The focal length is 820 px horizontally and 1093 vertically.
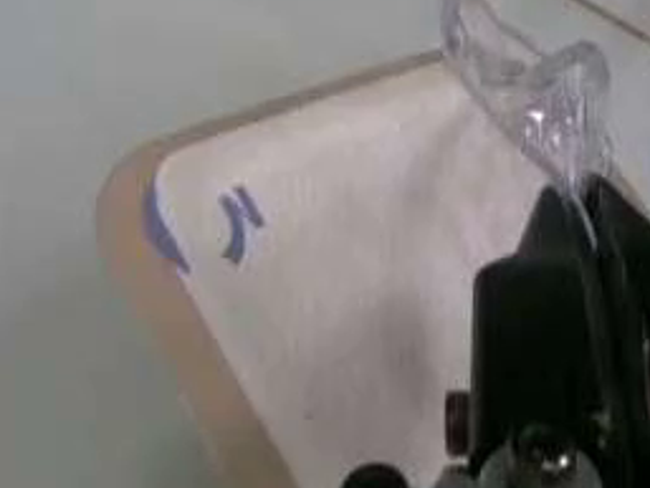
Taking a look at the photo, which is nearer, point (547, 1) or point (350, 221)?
point (350, 221)

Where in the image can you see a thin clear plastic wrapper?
[529,89]

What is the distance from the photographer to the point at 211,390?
175 mm

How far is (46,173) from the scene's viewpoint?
0.20 metres

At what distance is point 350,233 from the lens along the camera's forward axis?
20.0cm

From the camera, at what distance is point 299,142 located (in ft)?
0.69

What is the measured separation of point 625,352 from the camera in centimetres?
10.5

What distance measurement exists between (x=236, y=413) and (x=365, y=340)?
32 millimetres

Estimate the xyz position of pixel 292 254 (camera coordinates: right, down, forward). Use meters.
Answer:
(-0.006, 0.002, 0.193)

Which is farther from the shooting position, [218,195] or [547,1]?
[547,1]

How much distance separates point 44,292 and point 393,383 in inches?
2.88

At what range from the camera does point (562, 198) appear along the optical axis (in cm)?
13.6

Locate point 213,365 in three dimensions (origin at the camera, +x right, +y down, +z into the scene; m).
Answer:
(-0.021, 0.018, 0.176)

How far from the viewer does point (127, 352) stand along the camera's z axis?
183 millimetres

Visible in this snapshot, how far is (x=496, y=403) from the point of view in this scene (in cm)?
9.9

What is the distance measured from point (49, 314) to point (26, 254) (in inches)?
0.48

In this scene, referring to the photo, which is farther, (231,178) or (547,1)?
(547,1)

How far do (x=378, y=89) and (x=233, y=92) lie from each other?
0.132 feet
